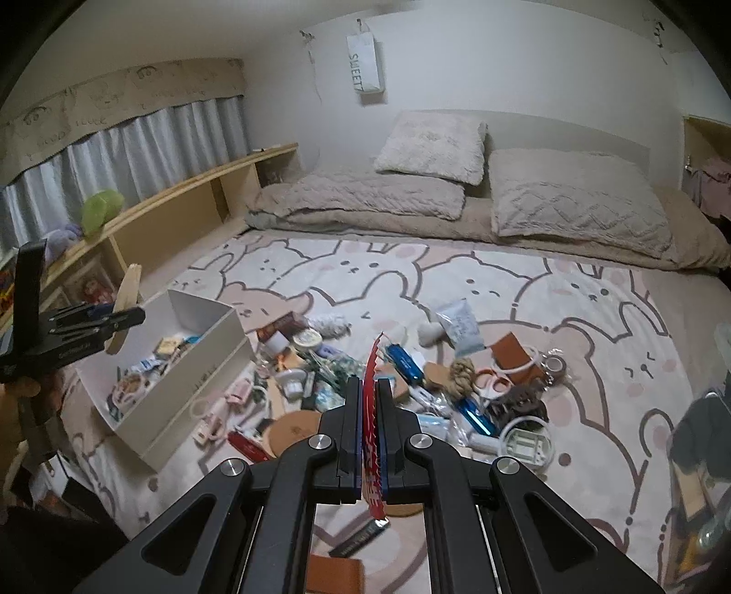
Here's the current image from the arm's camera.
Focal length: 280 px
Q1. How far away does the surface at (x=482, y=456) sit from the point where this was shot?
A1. It's roughly 31.2 cm from the lens.

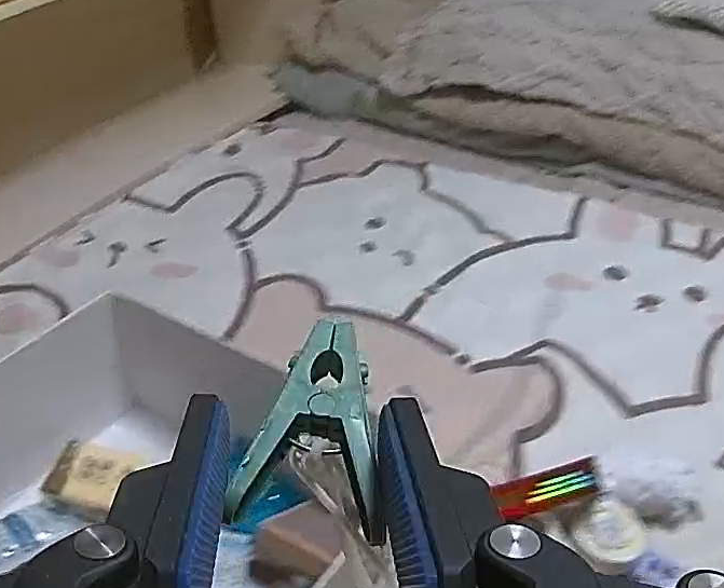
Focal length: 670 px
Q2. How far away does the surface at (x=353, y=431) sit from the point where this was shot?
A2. It's roughly 12.4 cm from the lens.

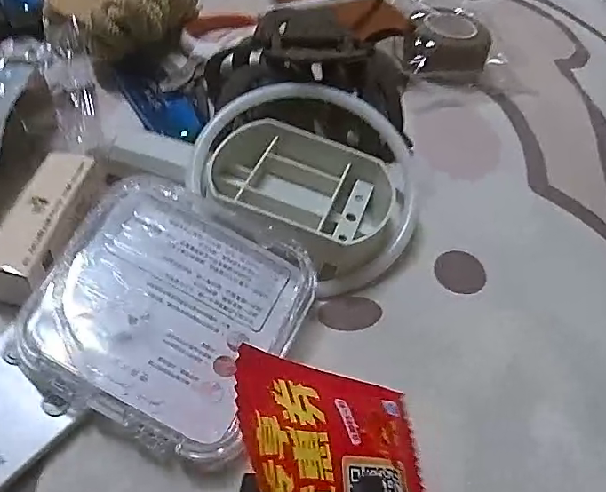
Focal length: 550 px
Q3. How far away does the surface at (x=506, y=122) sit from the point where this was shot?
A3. It's roughly 26.6 cm from the lens.

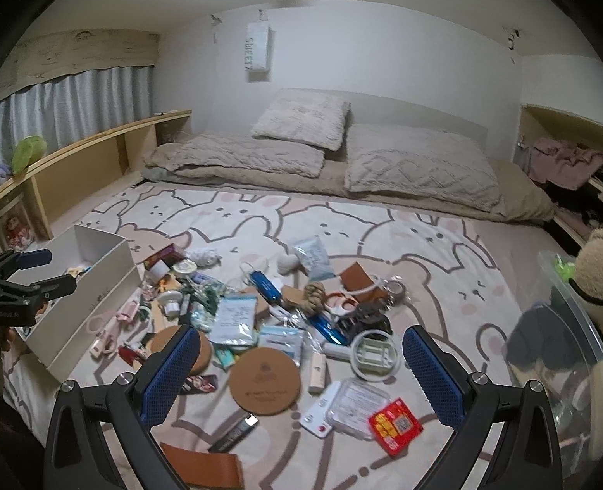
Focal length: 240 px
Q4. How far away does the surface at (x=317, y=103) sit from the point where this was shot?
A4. It's roughly 94.7 cm from the lens.

